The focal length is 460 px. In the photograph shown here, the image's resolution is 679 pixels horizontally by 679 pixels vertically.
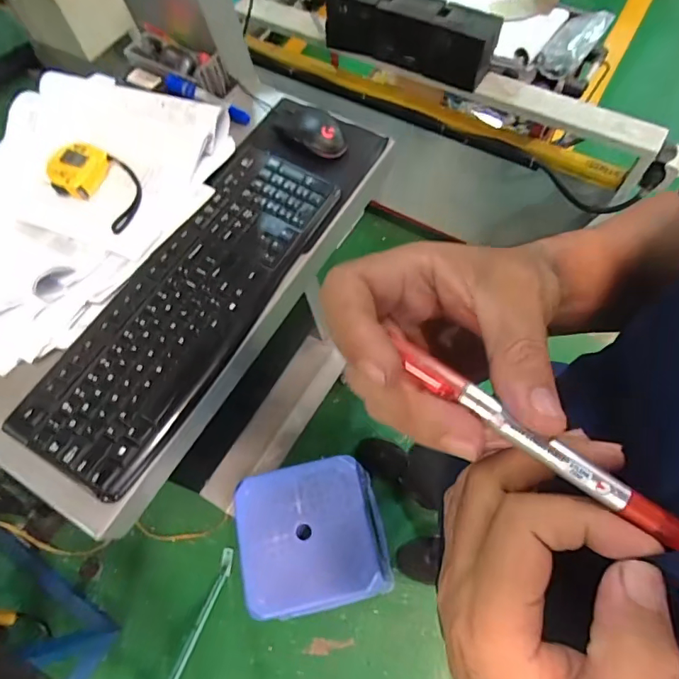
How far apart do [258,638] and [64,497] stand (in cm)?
106.8

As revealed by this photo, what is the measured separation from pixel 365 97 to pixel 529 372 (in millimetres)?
1415

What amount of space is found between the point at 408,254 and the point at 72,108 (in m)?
0.66

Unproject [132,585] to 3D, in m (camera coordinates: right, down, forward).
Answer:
(-0.614, 0.732, 1.366)

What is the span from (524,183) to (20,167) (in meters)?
1.21

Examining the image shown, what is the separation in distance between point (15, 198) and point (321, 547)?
0.77 m

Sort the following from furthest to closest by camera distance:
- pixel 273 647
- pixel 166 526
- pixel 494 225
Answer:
pixel 494 225, pixel 166 526, pixel 273 647

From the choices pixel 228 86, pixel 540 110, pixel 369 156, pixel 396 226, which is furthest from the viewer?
pixel 396 226

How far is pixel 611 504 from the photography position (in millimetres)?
161

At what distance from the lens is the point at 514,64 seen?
1.12 metres

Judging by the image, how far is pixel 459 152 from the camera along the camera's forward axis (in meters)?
1.33

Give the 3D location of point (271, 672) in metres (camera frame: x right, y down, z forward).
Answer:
(-0.184, 0.908, 1.252)

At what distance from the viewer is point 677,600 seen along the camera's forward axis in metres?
0.15

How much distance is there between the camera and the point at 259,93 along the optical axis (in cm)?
69.9

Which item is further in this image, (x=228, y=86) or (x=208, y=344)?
(x=228, y=86)

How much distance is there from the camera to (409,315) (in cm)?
19.9

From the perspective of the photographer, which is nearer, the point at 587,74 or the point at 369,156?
the point at 369,156

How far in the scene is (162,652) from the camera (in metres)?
1.31

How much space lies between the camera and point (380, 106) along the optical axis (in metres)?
1.36

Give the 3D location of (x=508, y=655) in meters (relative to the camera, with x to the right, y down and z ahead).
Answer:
(0.057, 0.107, 0.156)

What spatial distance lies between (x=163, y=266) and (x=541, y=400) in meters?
0.48

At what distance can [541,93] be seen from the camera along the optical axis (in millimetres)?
1095

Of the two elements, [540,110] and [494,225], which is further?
[494,225]
